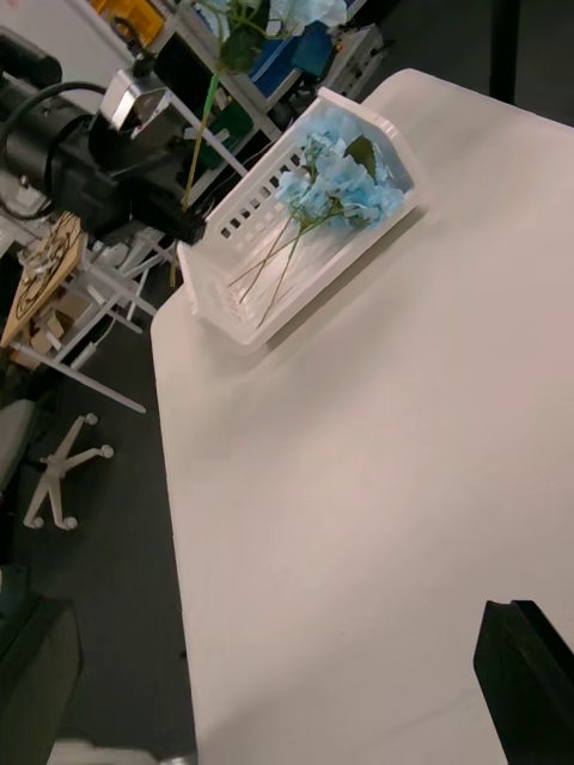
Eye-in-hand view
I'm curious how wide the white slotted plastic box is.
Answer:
353 mm
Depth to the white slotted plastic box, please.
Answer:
846 mm
